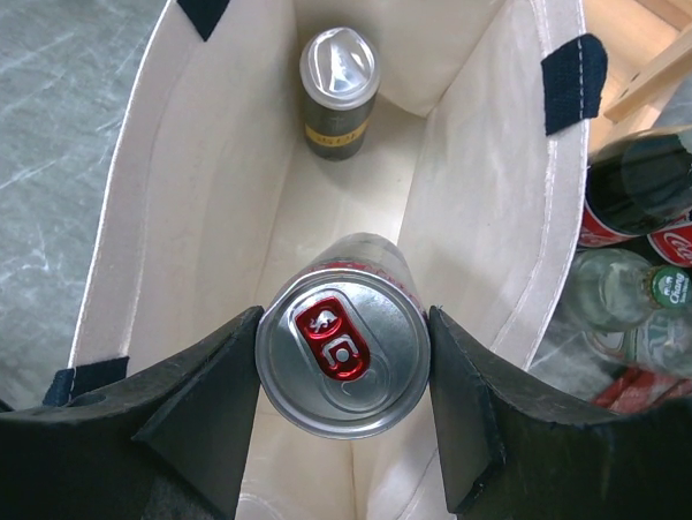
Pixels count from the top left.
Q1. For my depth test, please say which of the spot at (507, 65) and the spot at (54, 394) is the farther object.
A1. spot at (507, 65)

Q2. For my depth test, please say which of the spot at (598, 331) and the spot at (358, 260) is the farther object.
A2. spot at (598, 331)

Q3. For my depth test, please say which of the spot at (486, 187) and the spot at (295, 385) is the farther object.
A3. spot at (486, 187)

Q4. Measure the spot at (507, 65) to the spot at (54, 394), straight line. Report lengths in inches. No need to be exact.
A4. 10

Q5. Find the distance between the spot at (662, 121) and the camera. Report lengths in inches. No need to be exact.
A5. 18

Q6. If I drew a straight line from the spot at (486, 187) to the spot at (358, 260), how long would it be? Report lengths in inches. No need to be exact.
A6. 6

